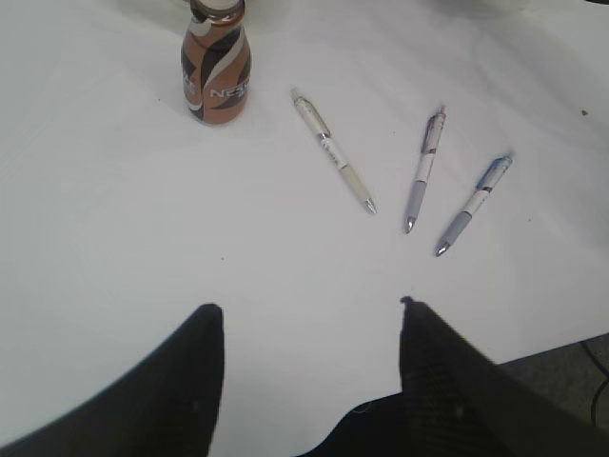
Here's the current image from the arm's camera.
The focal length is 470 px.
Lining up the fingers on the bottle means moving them 7.1 centimeters left and 5.1 centimeters up.
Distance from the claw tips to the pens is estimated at 34.8 centimeters.
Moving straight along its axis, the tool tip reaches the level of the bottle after 27.3 centimeters.
